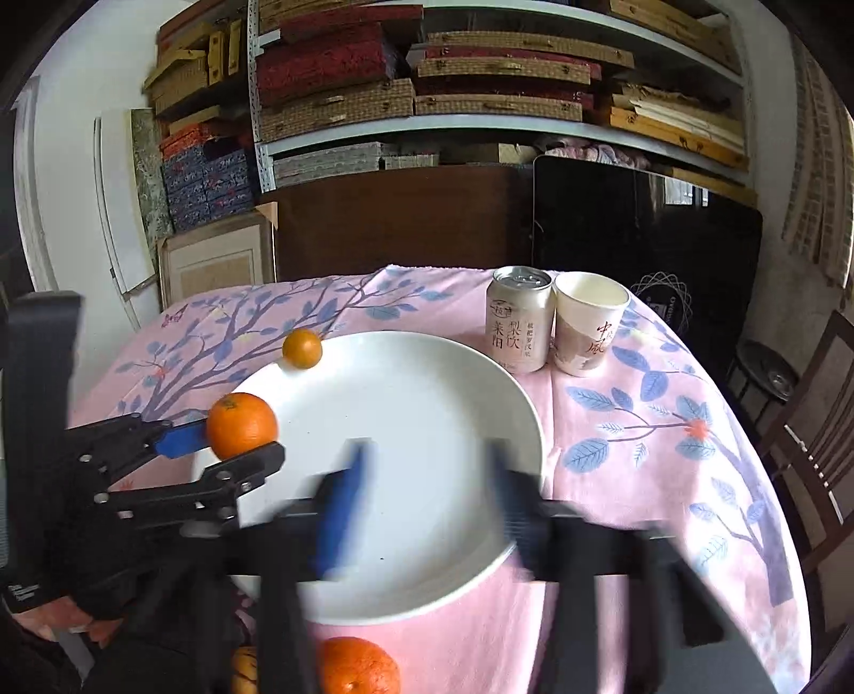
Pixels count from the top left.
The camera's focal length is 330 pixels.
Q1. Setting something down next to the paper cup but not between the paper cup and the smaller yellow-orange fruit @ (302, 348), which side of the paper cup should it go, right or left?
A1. right

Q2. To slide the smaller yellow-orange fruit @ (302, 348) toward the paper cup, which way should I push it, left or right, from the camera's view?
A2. right

